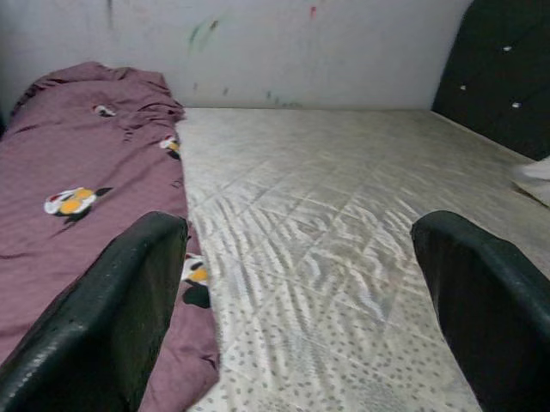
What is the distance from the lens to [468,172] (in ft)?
3.578

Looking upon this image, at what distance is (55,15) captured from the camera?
107.5 centimetres

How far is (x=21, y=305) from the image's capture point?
484 mm

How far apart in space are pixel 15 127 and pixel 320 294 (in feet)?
3.000

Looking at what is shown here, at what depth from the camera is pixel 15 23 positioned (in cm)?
105.6

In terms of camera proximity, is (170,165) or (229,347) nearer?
(229,347)

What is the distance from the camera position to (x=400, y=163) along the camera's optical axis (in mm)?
1094

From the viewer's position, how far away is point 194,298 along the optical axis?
52.8 centimetres

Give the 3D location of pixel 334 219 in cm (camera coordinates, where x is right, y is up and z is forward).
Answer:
(13.3, -3.9, 78.8)

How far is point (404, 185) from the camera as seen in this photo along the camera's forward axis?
96.3 centimetres

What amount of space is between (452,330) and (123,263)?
0.252 ft

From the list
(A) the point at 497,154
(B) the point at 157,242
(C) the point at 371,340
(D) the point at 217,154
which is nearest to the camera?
(B) the point at 157,242

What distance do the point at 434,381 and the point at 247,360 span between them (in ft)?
0.847

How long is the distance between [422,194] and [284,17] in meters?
0.833

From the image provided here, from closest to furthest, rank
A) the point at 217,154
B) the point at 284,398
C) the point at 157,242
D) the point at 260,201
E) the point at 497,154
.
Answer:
the point at 157,242
the point at 284,398
the point at 260,201
the point at 217,154
the point at 497,154

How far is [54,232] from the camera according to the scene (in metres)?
0.635

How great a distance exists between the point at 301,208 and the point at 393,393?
0.438 metres

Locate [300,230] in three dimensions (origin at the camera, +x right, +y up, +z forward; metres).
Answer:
(0.052, -0.061, 0.741)

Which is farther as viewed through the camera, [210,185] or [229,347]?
[210,185]

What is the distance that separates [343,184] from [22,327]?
2.392 feet

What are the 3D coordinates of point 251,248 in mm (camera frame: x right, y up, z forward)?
(-48, -90, 675)

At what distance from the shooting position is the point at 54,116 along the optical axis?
957 mm

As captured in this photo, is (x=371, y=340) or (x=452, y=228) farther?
(x=371, y=340)
